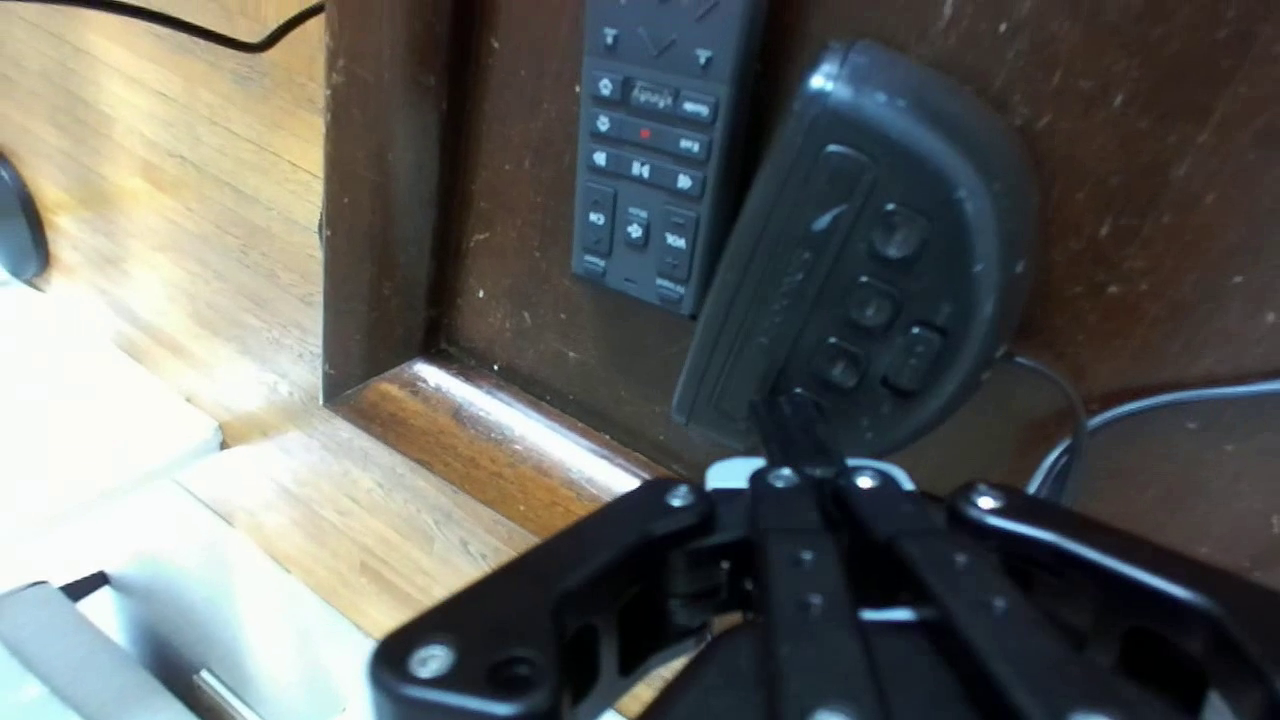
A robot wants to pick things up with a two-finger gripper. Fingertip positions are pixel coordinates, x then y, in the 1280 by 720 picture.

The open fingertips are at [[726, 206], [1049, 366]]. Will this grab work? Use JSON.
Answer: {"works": true}

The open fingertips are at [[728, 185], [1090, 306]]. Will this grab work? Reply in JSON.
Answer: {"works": true}

